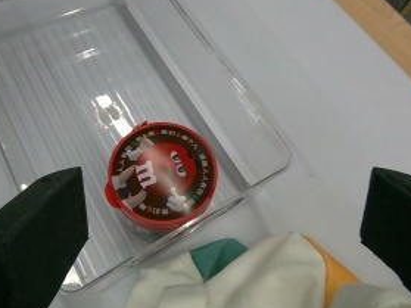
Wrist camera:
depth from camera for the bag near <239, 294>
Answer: 19.3 centimeters
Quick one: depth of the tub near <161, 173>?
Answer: 18.3 centimeters
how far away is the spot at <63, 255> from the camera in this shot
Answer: 8.0 centimeters
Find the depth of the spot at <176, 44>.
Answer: 32.5 centimeters
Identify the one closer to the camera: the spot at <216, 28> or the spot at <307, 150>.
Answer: the spot at <307, 150>
